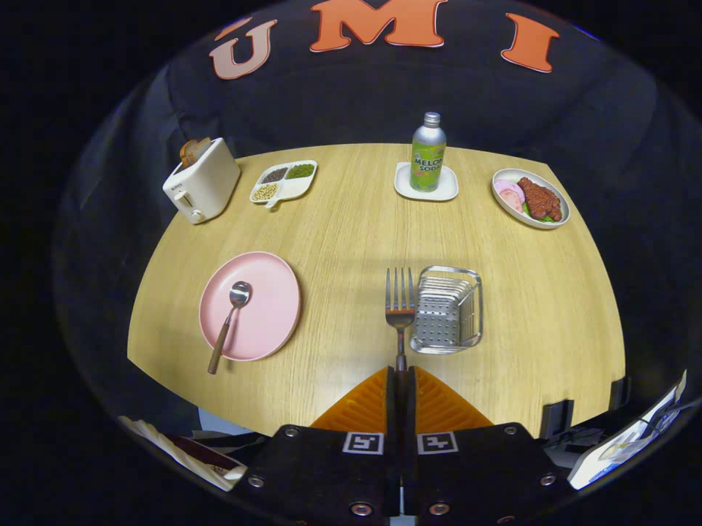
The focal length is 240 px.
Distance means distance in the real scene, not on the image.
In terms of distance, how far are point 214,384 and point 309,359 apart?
0.200m

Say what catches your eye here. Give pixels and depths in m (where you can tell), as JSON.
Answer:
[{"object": "white toaster", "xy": [200, 181]}, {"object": "wire cutlery holder", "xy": [449, 310]}, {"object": "fork", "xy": [400, 303]}, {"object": "spoon", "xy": [231, 313], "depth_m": 0.354}, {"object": "table", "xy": [344, 227], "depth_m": 0.443}, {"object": "pink plate", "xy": [272, 291], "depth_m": 0.383}]

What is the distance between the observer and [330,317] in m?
0.350

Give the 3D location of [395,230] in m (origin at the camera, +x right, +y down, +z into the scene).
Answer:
(0.077, -0.067, 0.420)

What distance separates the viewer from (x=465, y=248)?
37.4 centimetres

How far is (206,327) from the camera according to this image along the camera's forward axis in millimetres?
349

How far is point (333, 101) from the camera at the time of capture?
22.26 inches

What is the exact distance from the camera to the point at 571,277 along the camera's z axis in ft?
0.983

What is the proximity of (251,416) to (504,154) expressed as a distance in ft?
3.250

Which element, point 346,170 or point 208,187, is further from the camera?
point 346,170

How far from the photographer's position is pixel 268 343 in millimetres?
334

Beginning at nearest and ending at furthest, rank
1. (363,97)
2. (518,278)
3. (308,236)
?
(518,278) < (308,236) < (363,97)

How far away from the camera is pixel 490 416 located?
0.722 ft

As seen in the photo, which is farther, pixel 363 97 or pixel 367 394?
pixel 363 97

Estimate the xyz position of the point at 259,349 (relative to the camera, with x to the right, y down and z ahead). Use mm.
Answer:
(-149, 148, 331)

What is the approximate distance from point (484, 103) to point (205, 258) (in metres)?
0.837

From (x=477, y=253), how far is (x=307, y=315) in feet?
0.988

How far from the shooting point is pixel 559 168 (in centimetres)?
52.2
